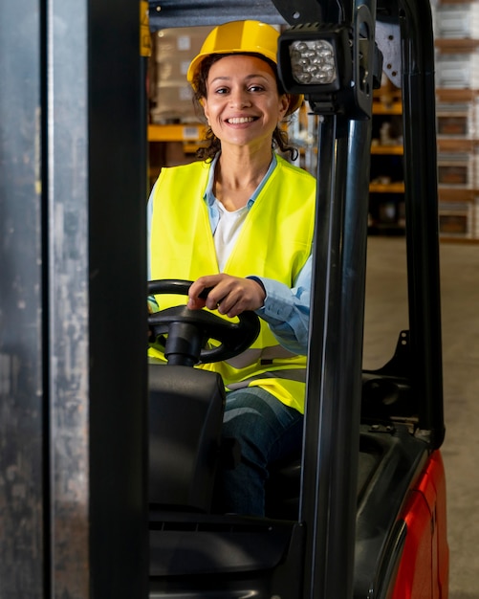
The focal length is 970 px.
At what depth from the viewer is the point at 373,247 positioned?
12.4m

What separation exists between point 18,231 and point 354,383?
785 mm

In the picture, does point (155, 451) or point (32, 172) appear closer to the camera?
point (32, 172)

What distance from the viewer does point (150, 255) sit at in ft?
8.54

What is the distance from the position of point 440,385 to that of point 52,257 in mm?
1919

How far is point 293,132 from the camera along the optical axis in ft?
29.0

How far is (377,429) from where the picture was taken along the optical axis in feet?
9.02

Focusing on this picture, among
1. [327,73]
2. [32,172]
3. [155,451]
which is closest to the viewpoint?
[32,172]

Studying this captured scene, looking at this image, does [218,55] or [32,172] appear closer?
[32,172]

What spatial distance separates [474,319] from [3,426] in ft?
25.5

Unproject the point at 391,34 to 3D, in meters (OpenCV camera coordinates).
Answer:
(0.41, -0.72, 2.63)

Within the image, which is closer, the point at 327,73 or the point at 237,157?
the point at 327,73

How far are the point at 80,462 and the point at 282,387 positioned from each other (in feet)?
4.18

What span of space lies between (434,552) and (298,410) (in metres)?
0.63

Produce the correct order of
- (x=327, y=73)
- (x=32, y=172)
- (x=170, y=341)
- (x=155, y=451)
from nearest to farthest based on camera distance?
(x=32, y=172)
(x=327, y=73)
(x=155, y=451)
(x=170, y=341)

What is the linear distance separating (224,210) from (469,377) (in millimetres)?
4511

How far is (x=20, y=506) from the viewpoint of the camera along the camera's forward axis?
109cm

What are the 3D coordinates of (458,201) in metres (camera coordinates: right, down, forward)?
(2.90, -1.30, 12.86)

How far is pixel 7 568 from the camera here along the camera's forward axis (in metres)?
1.10

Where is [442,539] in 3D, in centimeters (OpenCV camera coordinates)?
(58, 68, 277)

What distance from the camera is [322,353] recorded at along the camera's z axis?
5.41 ft

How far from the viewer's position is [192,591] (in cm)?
176

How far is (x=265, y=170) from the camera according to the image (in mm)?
2621
